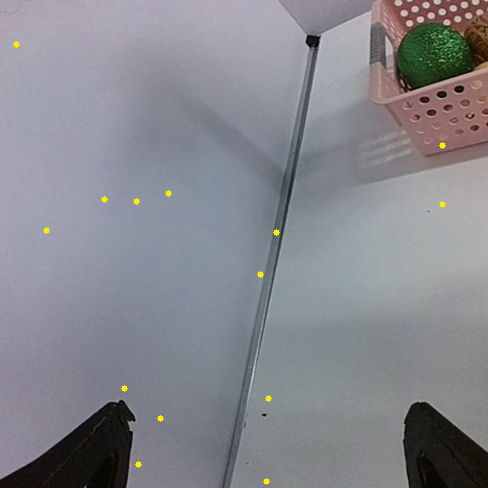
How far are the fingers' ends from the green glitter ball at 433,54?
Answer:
12.6 inches
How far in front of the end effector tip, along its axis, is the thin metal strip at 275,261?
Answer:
11.0 inches
